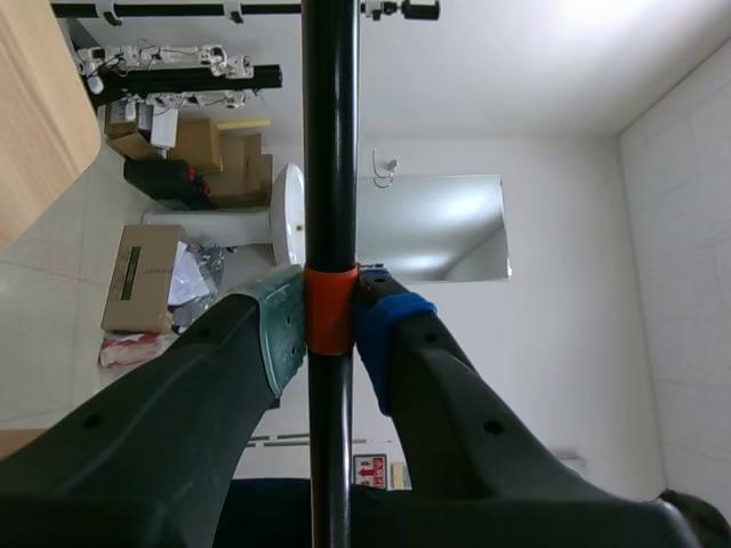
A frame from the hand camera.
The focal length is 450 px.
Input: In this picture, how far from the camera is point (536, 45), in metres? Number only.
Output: 1.68
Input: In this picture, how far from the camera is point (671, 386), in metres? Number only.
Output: 2.12
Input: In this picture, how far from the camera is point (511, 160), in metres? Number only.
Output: 2.43
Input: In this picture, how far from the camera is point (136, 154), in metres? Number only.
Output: 1.91
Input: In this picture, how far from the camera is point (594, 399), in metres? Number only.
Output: 2.27
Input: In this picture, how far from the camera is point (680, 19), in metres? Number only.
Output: 1.53
